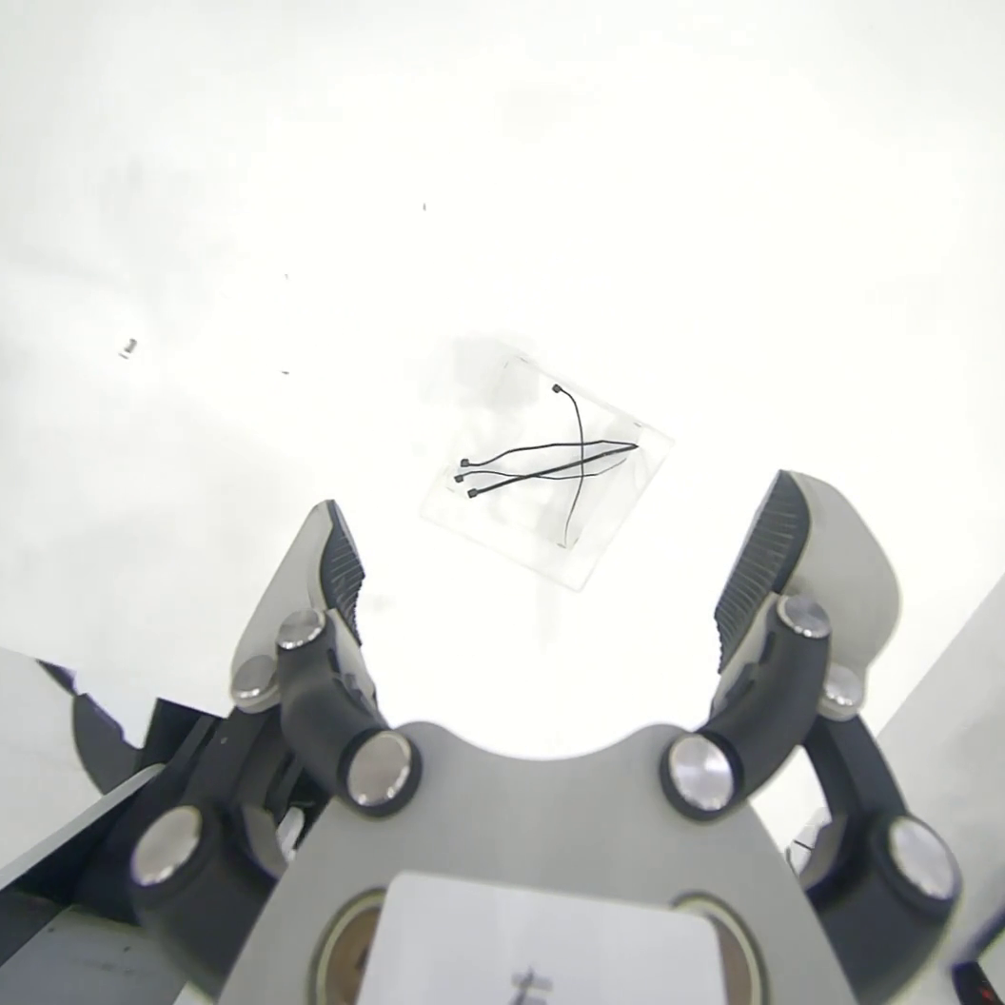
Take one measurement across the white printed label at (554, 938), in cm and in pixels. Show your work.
Physical size ≈ 3.4 cm
Endpoints: (375, 938), (717, 938)
Size in pixels = 717 − 375 = 342 px
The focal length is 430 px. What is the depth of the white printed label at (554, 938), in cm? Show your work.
Depth = focal length × physical size ÷ size in pixels = 430 × 3.4 ÷ 342 = 4.3 cm
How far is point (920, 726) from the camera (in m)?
1.12
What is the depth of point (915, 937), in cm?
5.3
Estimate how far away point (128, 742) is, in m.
0.64
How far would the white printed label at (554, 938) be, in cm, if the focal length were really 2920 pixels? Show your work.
Depth = focal length × physical size ÷ size in pixels = 2920 × 3.4 ÷ 342 = 29.0 cm
